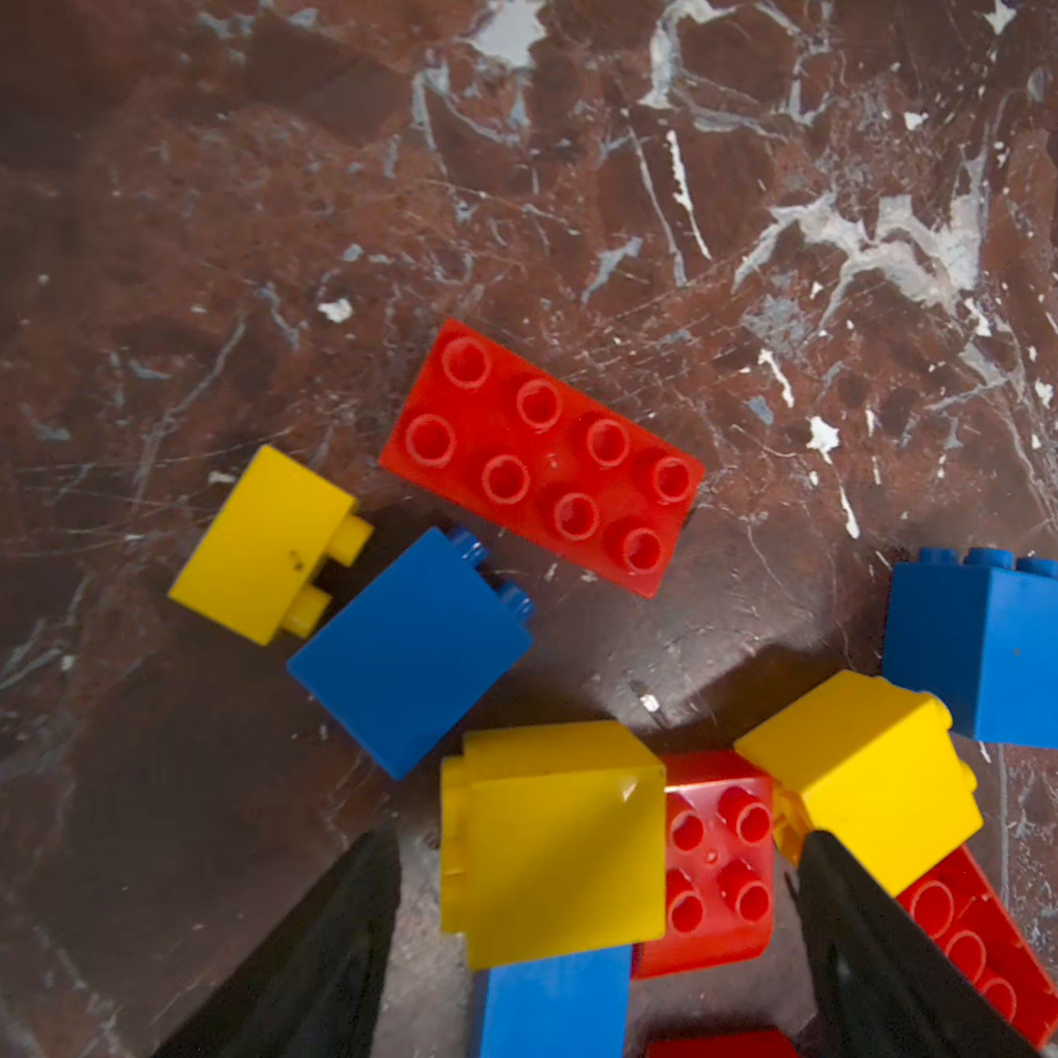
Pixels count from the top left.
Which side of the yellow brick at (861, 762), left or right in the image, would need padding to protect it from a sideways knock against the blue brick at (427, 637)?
Left.

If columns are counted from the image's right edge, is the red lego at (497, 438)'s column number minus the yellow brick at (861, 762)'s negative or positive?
Positive.

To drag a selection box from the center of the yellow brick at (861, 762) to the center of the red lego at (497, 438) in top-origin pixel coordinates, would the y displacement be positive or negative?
Negative.

